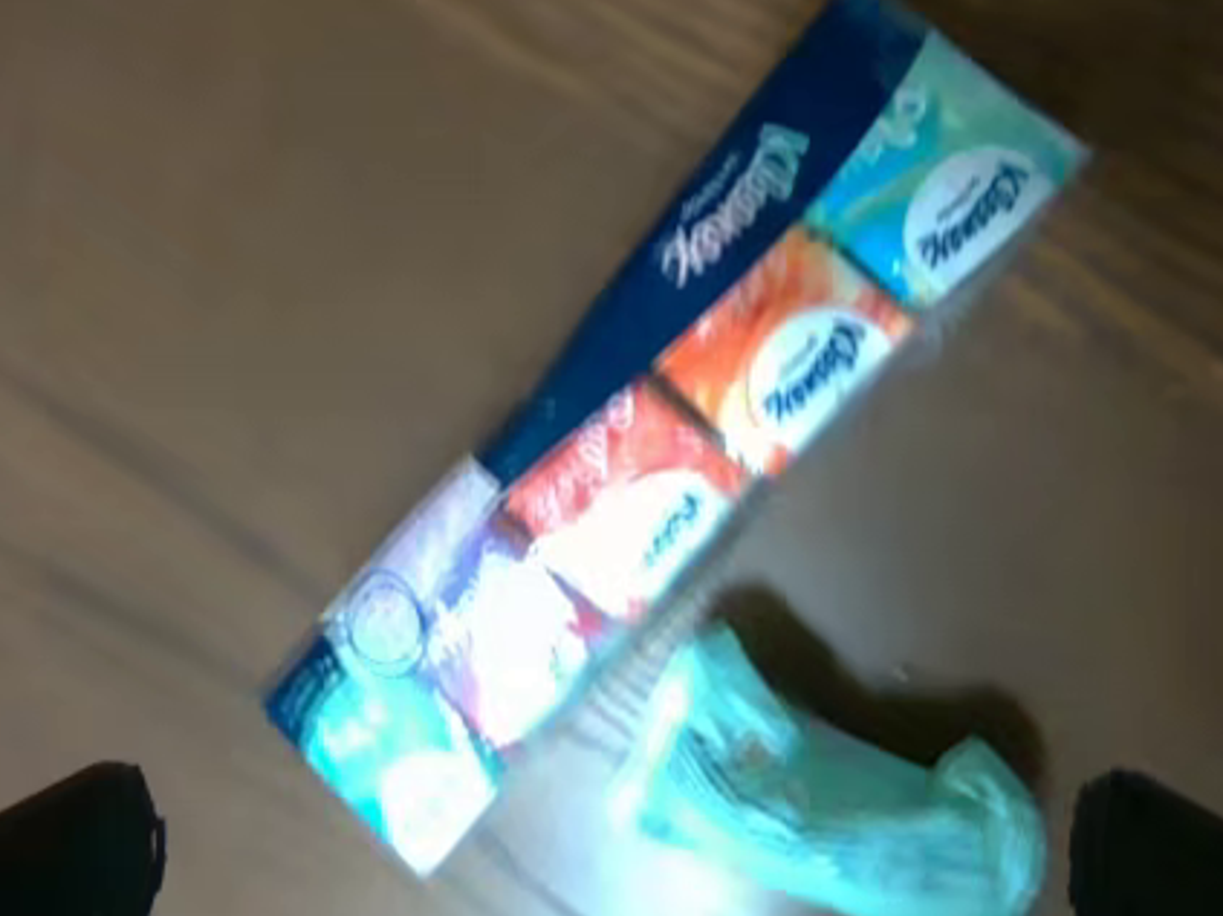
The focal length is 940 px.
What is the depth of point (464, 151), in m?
0.309
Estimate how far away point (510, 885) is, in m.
0.333
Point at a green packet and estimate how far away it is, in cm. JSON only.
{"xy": [900, 845], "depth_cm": 24.8}
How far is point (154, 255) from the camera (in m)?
0.343
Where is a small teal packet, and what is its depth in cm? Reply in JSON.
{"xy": [958, 166], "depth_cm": 22.0}
